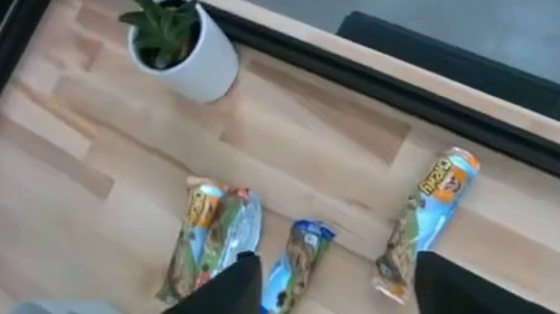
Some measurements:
Is the gap between the gripper fingertips and the plant at most 20 cm, measured in a straight line?
(A) No
(B) Yes
=> A
Quick one: is the gripper right or left of the white pot seen at x=202, y=77 in the frame?
(A) right
(B) left
=> A
For the gripper to back away from the white pot seen at x=202, y=77, is the correct image-space direction up or down?
(A) up
(B) down
=> B
